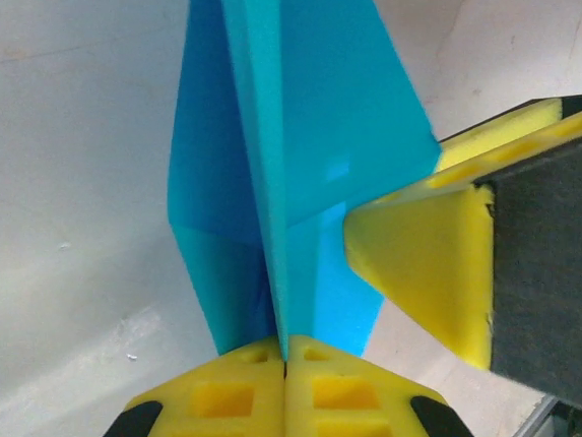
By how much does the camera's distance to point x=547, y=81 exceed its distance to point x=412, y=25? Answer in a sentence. The front-to-back separation from point x=412, y=25 back to point x=547, y=81 is 2.5in.
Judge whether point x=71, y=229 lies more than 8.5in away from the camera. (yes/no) no
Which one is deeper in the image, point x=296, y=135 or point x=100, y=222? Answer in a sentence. Between point x=100, y=222 and point x=296, y=135, the more distant from the lens is point x=296, y=135.
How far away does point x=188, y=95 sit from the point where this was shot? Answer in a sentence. The z-distance from the camera to point x=188, y=95 is 4.1in.
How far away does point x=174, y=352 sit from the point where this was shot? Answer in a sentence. The camera sees point x=174, y=352 at a depth of 4.6in.
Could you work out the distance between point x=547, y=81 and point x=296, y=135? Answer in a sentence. Point x=296, y=135 lies at a distance from point x=547, y=81 of about 6.5in.
